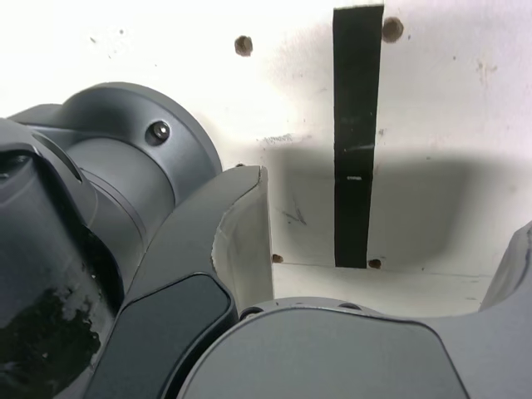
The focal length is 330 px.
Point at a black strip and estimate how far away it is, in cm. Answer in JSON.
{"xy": [357, 25], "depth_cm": 13.5}
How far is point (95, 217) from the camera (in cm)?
12.8
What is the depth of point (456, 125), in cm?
15.0
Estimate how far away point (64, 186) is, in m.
0.112
